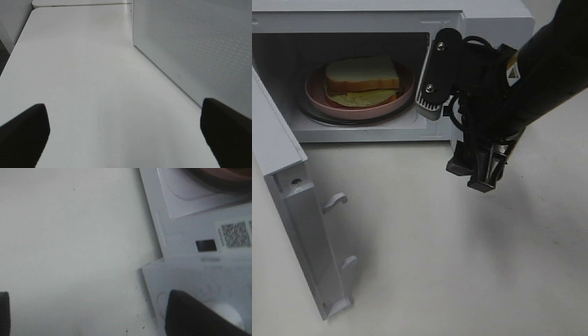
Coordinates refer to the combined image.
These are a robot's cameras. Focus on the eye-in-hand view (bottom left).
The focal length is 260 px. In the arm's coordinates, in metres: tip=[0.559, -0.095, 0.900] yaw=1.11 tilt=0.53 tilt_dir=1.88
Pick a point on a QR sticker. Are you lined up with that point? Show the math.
QR sticker: at (235, 234)
Spot straight below the gripper: (24, 271)
Offset right in the picture ≈ 0.124 m
Offset up in the picture ≈ 0.037 m
Picture right, in the arm's axes = (cos(yaw), sin(yaw)) = (cos(1.11), sin(1.11)) = (0.445, 0.896)
Picture up, in the arm's axes = (-sin(yaw), cos(yaw)) = (-0.896, 0.445)
Move = offset right * picture right + offset up * picture up = 0.124 * (0.445, 0.896) + 0.037 * (-0.896, 0.445) = (0.022, 0.128) m
Target = tip + move = (0.559, -0.095) + (0.022, 0.128) = (0.581, 0.033) m
Length of the move = sqrt(0.022^2 + 0.128^2) = 0.130 m
Lined up (within 0.02 m)? 0.130 >= 0.02, so no
